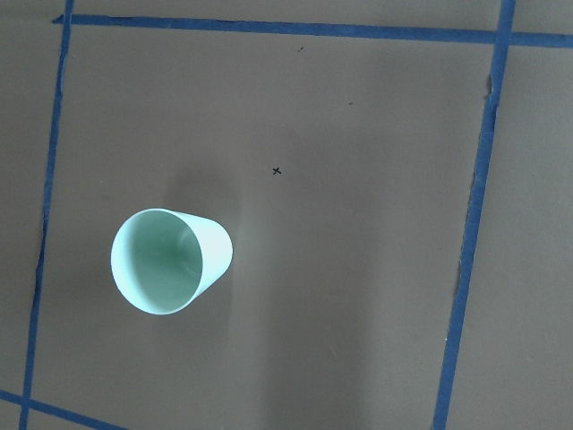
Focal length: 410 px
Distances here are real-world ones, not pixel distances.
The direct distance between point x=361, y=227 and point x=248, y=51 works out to 7.2 inches.
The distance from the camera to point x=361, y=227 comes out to 13.6 inches.
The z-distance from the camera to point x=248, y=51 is 14.4 inches.
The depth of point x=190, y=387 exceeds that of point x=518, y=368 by 2.6 inches.
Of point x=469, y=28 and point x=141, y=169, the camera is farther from point x=141, y=169.
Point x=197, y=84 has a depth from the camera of 14.9 inches.
